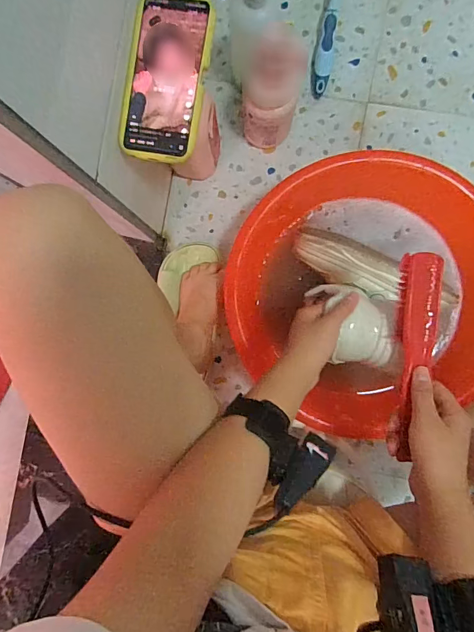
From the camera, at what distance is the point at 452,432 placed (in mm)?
367

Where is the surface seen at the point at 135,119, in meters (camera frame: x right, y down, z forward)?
(-0.109, -0.211, 0.420)

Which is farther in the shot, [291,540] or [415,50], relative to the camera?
[415,50]

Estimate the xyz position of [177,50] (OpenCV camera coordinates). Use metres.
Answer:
(-0.064, -0.281, 0.419)

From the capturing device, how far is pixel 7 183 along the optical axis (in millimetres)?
404

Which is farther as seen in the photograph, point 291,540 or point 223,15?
point 223,15

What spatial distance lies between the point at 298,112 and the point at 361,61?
129mm

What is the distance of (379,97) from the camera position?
2.168 ft

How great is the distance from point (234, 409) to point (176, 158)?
27.4cm

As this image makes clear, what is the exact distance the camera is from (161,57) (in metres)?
0.418

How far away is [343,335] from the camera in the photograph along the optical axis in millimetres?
440

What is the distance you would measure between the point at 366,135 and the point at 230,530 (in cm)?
62.6

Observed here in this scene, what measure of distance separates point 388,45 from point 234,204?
1.158ft

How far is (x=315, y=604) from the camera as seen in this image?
0.882 ft

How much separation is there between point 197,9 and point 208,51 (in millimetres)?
43

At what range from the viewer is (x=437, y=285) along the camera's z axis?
39.0 centimetres

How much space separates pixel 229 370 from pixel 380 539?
0.353m

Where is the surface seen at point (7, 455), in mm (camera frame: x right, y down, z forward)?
(-457, 276, 750)

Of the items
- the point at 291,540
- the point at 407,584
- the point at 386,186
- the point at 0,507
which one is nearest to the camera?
the point at 407,584

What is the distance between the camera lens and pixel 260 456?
33.0 centimetres

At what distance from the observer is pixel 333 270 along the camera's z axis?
59.9 cm

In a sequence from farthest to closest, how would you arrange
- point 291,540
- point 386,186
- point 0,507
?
point 0,507 > point 386,186 > point 291,540

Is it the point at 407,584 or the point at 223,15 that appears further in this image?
the point at 223,15
